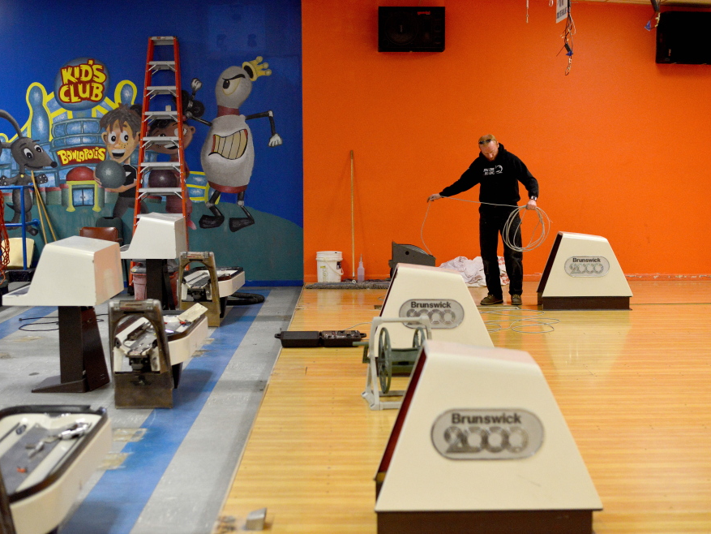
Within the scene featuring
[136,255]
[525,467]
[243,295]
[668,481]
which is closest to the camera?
[525,467]

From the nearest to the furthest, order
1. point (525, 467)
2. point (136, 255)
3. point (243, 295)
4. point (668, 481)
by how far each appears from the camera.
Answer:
point (525, 467)
point (668, 481)
point (136, 255)
point (243, 295)

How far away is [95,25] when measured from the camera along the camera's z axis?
8.01 m

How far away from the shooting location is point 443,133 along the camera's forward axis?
306 inches

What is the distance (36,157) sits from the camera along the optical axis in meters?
8.28

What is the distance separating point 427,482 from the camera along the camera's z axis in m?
2.34

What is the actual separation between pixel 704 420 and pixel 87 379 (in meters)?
3.54

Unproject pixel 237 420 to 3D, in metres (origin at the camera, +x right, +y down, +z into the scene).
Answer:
(-0.66, 0.86, 3.97)

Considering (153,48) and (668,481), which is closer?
(668,481)

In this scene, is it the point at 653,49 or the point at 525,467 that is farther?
the point at 653,49

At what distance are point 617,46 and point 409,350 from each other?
5.33m

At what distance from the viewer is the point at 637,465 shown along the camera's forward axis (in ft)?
9.98

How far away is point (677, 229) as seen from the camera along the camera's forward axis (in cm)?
801

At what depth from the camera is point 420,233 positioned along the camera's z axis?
789 cm

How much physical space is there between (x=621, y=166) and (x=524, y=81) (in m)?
1.46

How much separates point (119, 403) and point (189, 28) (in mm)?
5199

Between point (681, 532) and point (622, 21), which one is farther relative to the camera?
point (622, 21)

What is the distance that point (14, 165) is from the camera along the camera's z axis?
8280mm

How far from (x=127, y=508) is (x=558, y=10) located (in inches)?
181

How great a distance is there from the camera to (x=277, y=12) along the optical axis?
26.1 feet

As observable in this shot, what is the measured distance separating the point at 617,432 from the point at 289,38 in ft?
19.8

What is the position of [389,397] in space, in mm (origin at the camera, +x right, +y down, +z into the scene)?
(188, 720, 3916)

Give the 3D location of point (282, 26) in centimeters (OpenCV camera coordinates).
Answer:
(-82, -270, 797)
